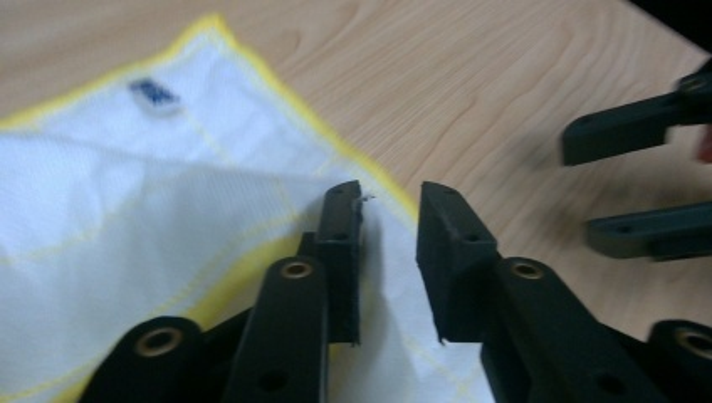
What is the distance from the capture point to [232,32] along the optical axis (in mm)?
188

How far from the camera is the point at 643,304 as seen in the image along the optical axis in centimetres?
16.1

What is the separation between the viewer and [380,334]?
129 mm

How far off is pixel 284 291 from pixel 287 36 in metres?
0.17

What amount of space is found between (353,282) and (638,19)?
0.36m

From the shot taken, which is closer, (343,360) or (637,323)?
(343,360)

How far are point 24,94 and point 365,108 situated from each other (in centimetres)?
14.3

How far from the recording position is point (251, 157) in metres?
0.15

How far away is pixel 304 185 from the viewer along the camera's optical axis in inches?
5.99

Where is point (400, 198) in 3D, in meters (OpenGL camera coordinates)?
(0.019, 0.001, -0.159)

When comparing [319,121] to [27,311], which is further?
[319,121]

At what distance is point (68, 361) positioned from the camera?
0.350 feet

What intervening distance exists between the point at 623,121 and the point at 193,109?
0.583 feet

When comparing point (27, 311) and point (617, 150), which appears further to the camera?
point (617, 150)

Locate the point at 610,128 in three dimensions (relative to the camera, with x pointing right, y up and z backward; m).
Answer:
(0.102, 0.030, -0.145)

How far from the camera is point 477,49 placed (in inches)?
8.93

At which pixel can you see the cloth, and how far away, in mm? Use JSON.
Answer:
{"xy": [126, 227], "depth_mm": 126}

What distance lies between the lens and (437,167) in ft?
0.57
